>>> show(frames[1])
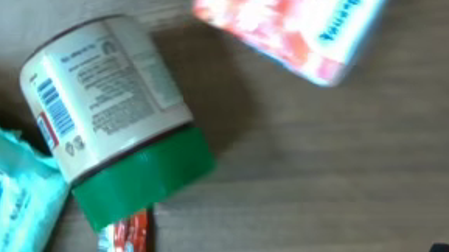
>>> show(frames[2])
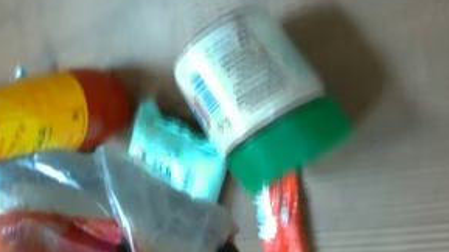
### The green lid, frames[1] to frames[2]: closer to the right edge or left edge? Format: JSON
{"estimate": "right edge"}

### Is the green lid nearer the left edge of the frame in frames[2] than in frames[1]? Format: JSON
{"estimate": "no"}

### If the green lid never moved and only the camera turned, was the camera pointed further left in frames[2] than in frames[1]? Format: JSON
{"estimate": "yes"}

